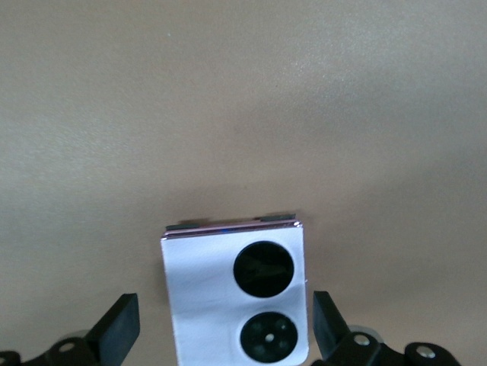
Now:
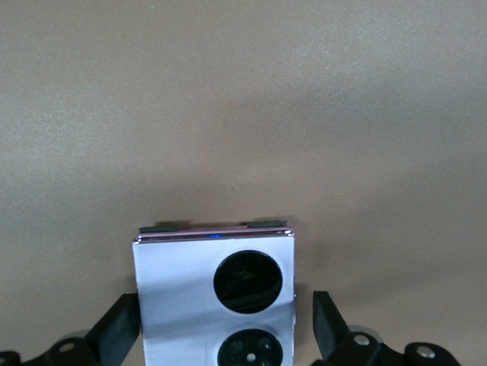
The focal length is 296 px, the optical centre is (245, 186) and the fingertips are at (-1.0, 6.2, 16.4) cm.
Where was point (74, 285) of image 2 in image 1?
[111, 280]
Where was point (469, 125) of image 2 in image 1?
[456, 120]
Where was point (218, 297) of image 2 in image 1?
[238, 284]
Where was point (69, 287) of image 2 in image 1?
[106, 282]
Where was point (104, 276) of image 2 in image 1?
[136, 271]
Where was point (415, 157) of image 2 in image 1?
[408, 151]
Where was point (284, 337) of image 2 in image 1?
[298, 318]
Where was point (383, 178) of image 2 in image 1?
[380, 171]
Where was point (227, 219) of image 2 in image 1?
[242, 215]
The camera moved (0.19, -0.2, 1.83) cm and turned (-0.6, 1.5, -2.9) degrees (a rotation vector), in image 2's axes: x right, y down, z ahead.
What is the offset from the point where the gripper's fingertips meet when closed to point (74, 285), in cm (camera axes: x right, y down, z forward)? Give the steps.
Same point in image 1: (111, 280)
Lens distortion: small
Corrected for the turn = (111, 280) rotated by (0.6, -1.5, 2.9) degrees = (97, 271)
Disparity in x = 97 - 74 = 23 px
Pixels from centre = 97 - 245 = -148 px
Depth = (focal length * move right - pixels from centre * move ahead) / disparity = (296 * 0.19 - (-148) * 1.83) / 23 = (56.24 - (-270.84)) / 23 = 327.08 / 23 = 14.2 cm
Right of the camera = (x - centre x) * depth / focal length = (74 - 245) * 14.2 / 296 = -8.2 cm
Down from the camera = (y - centre y) * depth / focal length = (285 - 186) * 14.2 / 296 = 4.7 cm
From the fingertips = (right, down, depth) - fingertips = (-8.2, 4.7, 14.2) - (-1.0, 6.2, 16.4) = (-7.2, -1.5, -2.2) cm
Between the fingers? no
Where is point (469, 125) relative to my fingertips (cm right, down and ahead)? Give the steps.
Same point in image 1: (456, 120)
Lens distortion: small
Corrected for the turn = (456, 120) rotated by (0.6, -1.5, 2.9) degrees = (448, 128)
Disparity in x = 448 - 469 = -21 px
Pixels from centre = 448 - 245 = 203 px
Depth = (focal length * move right - pixels from centre * move ahead) / disparity = (296 * 0.19 - 203 * 1.83) / (-21) = (56.24 - 371.49) / (-21) = -315.25 / (-21) = 15.0 cm
Right of the camera = (x - centre x) * depth / focal length = (469 - 245) * 15.0 / 296 = 11.4 cm
Down from the camera = (y - centre y) * depth / focal length = (125 - 186) * 15.0 / 296 = -3.1 cm
From the fingertips = (right, down, depth) - fingertips = (11.4, -3.1, 15.0) - (-1.0, 6.2, 16.4) = (12.4, -9.3, -1.4) cm
Between the fingers? no
